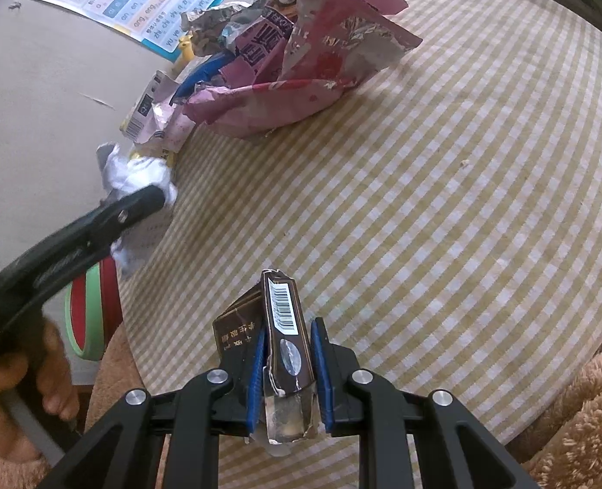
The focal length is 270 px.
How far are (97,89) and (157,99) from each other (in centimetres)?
47.8

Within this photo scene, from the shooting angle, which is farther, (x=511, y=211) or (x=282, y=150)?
(x=282, y=150)

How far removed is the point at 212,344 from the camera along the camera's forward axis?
0.17 meters

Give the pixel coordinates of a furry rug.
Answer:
(581, 424)

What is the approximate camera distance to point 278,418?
3.06 inches

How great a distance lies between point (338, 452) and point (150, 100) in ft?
1.02

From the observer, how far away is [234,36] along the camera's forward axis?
0.16 meters

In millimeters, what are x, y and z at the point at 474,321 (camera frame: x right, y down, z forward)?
(73, 31, 91)

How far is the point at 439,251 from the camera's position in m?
0.11

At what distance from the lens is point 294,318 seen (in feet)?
0.35

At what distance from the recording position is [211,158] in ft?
0.69

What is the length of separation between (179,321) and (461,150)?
221 mm

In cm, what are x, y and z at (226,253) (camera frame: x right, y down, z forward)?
(-5.0, 0.6, 17.5)

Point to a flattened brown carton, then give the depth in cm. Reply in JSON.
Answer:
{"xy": [285, 338], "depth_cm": 9.7}

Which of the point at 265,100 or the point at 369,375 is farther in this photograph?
the point at 265,100

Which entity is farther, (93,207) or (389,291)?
(93,207)

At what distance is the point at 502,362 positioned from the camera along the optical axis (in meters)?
0.08

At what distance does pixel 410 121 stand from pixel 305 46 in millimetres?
77

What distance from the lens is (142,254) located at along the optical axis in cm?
16.7
